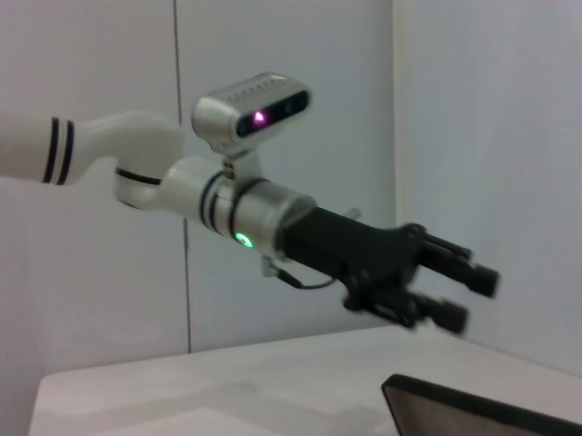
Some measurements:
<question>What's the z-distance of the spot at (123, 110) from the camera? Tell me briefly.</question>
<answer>Its depth is about 762 mm.</answer>
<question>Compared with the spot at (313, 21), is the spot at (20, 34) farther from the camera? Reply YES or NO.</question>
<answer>NO.</answer>
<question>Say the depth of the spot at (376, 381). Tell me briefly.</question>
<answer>Looks like 675 mm.</answer>
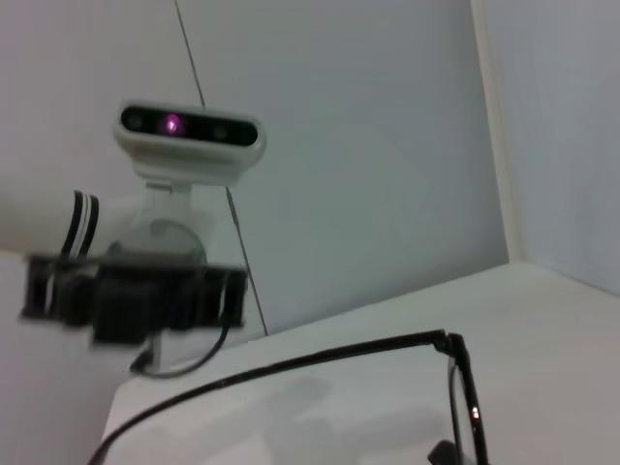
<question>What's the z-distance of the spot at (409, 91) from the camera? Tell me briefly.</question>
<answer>Its depth is about 775 mm.</answer>
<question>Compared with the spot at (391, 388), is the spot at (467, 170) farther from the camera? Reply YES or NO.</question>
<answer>YES.</answer>
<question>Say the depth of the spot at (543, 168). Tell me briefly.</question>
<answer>Looks like 739 mm.</answer>
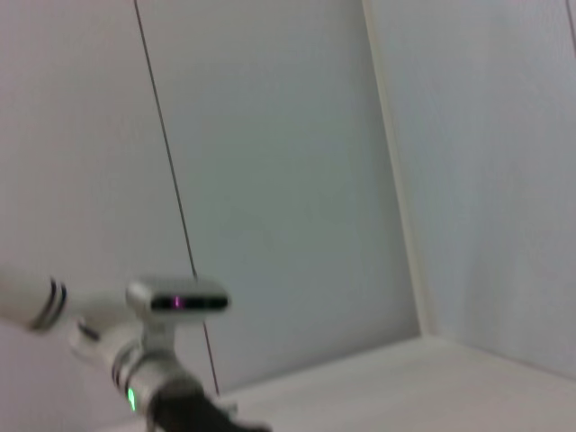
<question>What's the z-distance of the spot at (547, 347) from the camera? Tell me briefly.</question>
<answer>Its depth is about 712 mm.</answer>
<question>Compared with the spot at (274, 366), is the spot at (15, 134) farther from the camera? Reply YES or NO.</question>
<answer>NO.</answer>
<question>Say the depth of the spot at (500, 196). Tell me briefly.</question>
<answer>Looks like 725 mm.</answer>
